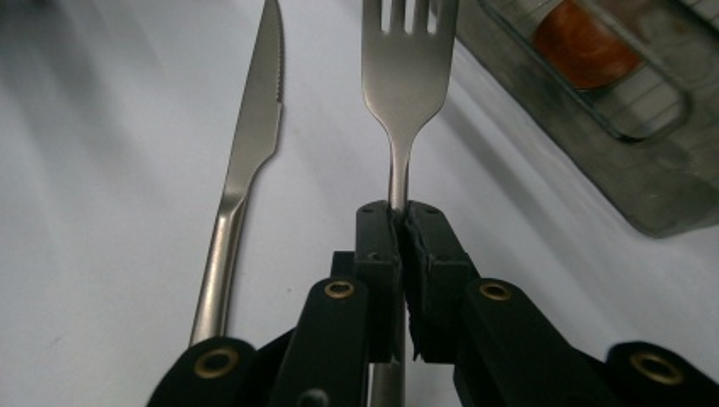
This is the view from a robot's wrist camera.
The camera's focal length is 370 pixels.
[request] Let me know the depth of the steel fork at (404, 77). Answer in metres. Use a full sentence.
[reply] In camera coordinates, the steel fork at (404, 77) has a depth of 0.095 metres.
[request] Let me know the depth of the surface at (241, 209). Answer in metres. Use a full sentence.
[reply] In camera coordinates, the surface at (241, 209) has a depth of 0.165 metres.
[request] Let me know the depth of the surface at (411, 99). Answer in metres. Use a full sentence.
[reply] In camera coordinates, the surface at (411, 99) has a depth of 0.095 metres.
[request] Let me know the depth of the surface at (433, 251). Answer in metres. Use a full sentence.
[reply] In camera coordinates, the surface at (433, 251) has a depth of 0.077 metres.
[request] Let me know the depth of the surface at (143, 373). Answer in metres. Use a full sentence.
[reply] In camera coordinates, the surface at (143, 373) has a depth of 0.154 metres.
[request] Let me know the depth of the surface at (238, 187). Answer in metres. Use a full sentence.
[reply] In camera coordinates, the surface at (238, 187) has a depth of 0.169 metres.
